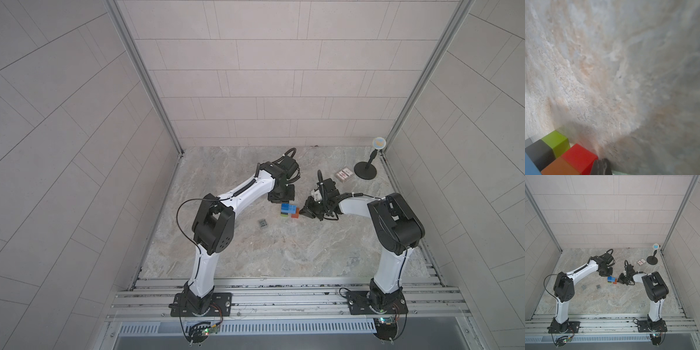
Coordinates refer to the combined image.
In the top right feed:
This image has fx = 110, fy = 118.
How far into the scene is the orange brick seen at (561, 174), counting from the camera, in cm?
7.8 cm or so.

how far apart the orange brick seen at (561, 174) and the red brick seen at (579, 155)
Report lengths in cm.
I get 2.0 cm.

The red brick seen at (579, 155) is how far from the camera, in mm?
It's roughly 95 mm from the lens.

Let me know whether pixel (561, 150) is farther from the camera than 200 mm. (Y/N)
N

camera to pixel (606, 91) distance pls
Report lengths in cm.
The depth is 6.9 cm.

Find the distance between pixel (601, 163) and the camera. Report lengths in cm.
I'd estimate 8.2 cm.

